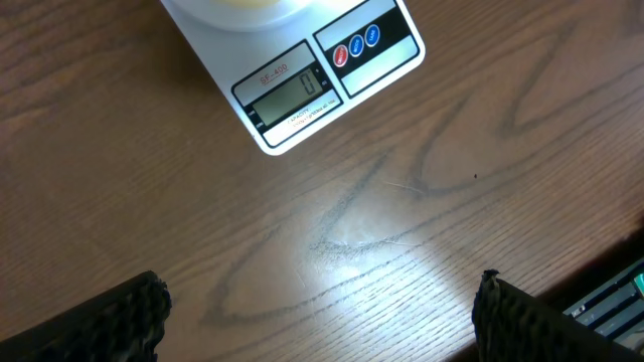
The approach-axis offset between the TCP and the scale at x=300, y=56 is 7.4in.
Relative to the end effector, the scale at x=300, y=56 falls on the left.
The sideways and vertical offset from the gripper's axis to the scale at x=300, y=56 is 0.7in to the left and 1.9in up.
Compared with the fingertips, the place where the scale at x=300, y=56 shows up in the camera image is higher.
